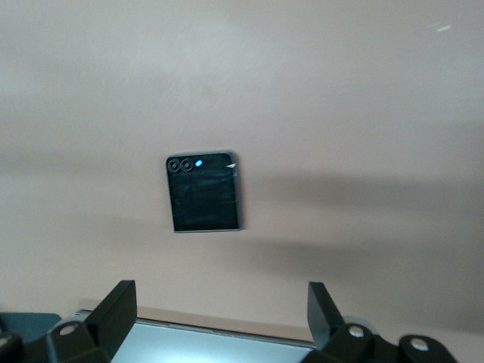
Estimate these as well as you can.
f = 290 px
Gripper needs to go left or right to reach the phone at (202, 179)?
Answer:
Left
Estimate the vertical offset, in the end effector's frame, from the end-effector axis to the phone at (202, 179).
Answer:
1.8 inches up
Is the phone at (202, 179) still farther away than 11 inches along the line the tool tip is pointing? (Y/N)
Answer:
N
